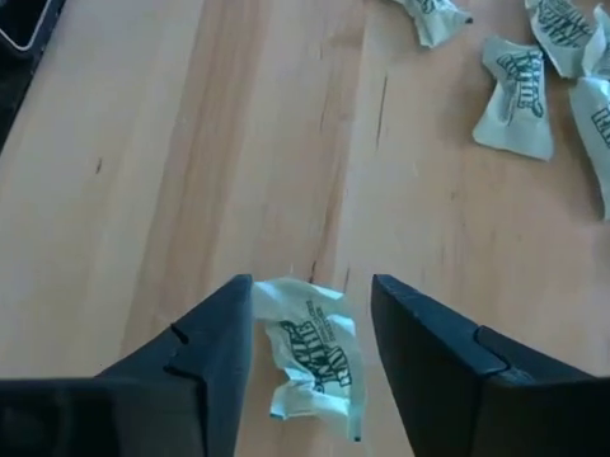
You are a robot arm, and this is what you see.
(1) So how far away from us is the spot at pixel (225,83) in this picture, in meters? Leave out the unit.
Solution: 0.176
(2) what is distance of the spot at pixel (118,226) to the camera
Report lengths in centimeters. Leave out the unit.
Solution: 15.4
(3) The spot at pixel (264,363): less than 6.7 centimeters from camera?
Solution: nope
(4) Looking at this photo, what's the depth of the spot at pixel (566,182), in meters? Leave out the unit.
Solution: 0.167
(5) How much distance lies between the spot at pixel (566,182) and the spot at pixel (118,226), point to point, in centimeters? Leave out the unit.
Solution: 17.5
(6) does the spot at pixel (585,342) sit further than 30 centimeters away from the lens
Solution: nope
